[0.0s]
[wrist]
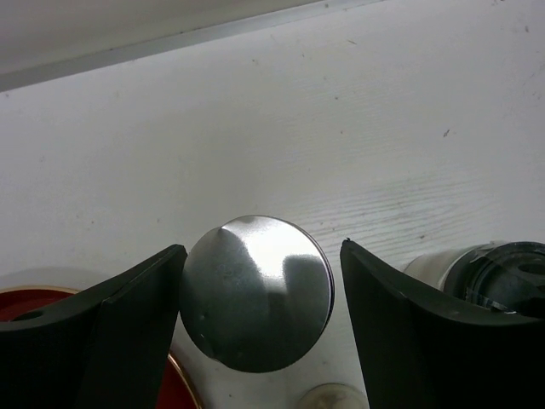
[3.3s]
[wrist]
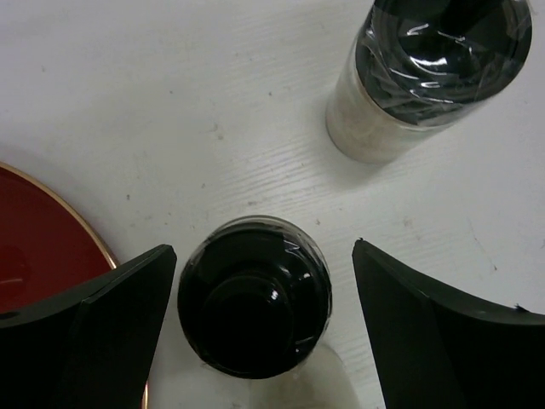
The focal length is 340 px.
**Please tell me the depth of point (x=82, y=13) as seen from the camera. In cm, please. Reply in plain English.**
Somewhere near 23.9 centimetres.

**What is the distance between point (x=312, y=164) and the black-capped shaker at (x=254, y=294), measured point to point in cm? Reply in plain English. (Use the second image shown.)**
Roughly 15.6 centimetres.

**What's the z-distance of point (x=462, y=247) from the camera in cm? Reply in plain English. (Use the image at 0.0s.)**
Roughly 26.1 centimetres.

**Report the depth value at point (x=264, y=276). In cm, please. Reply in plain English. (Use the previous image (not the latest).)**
Point (x=264, y=276) sits about 12.0 centimetres away.

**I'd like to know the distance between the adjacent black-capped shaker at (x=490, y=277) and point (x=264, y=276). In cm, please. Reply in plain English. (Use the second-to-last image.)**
Approximately 10.8 centimetres.

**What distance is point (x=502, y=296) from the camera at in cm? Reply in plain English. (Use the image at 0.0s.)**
14.9 centimetres or so.

